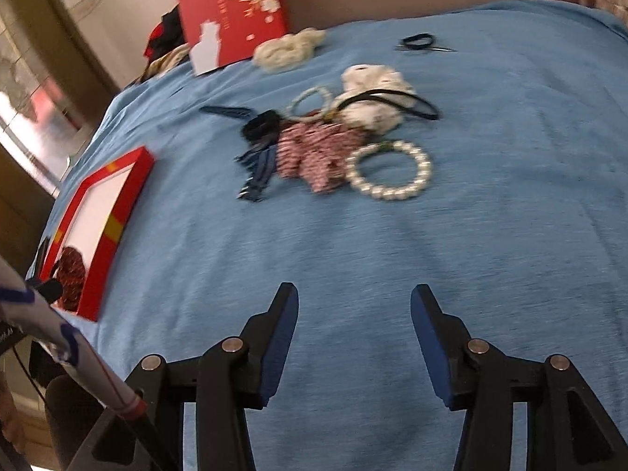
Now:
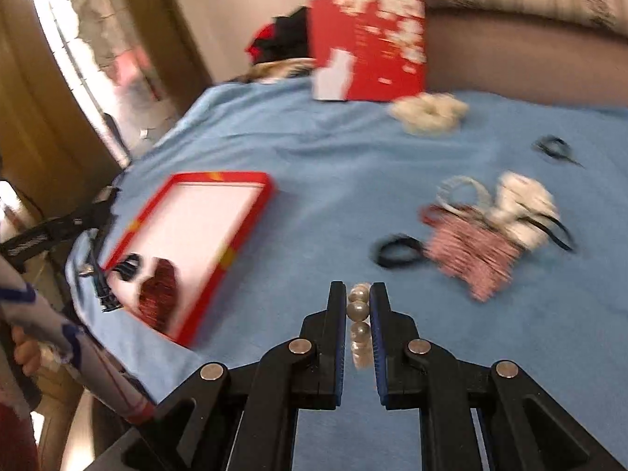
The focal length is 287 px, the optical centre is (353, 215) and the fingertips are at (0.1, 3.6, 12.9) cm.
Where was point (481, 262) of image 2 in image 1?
[314, 152]
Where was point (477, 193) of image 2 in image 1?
[322, 97]
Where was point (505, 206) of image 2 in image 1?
[343, 96]
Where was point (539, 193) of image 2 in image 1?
[381, 74]
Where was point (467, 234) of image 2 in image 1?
[303, 133]
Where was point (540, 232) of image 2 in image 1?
[384, 107]
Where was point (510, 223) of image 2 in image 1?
[345, 108]
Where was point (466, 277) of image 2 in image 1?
[302, 173]
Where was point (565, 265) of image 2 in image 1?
[431, 135]
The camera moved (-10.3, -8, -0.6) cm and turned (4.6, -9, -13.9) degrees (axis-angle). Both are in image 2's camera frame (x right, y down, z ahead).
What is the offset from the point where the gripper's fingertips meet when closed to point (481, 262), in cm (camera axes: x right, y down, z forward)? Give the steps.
Same point in image 1: (314, 152)
Lens distortion: too large to triangulate
Depth ≈ 24.8 cm
Right of the camera ≈ 12.0 cm
Down from the camera ≈ 4.4 cm
Offset = (right, down, depth) - fingertips = (12.0, 4.4, 24.8) - (0.1, 3.6, 12.9) = (11.9, 0.8, 11.9) cm
Would closing now pinch that exact spot? no
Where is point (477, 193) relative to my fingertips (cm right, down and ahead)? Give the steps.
Same point in image 1: (322, 97)
Lens distortion: too large to triangulate
Depth ≈ 32.2 cm
Right of the camera ≈ 14.9 cm
Down from the camera ≈ -2.6 cm
Offset = (right, down, depth) - fingertips = (14.9, -2.6, 32.2) - (0.1, 3.6, 12.9) = (14.8, -6.2, 19.3) cm
Would closing now pinch that exact spot? no
